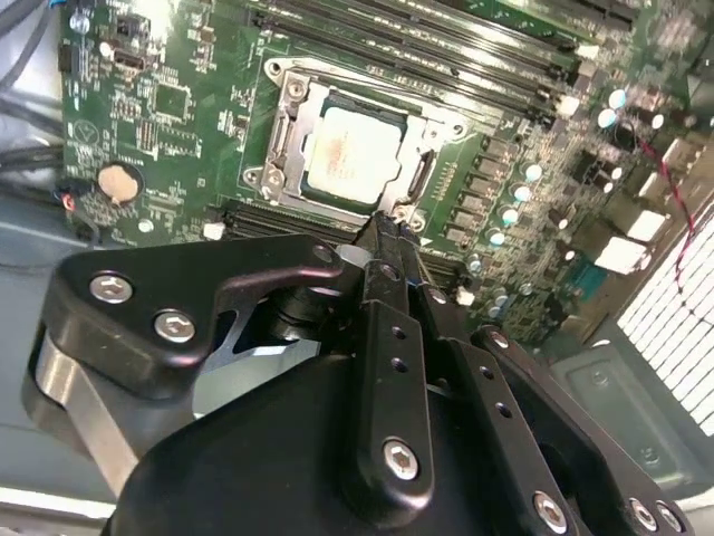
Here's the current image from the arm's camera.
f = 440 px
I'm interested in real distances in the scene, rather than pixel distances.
Q: I want to know how far the point at (175, 145) is from the point at (507, 466). Roughly is fine. Spell it out.
A: eight inches
Q: Is it the point at (601, 227) or the point at (507, 466) that's closer to the camera?
A: the point at (507, 466)
Q: whether the point at (242, 25) is farther from the viewer than the point at (63, 248)
Yes or no?
A: no
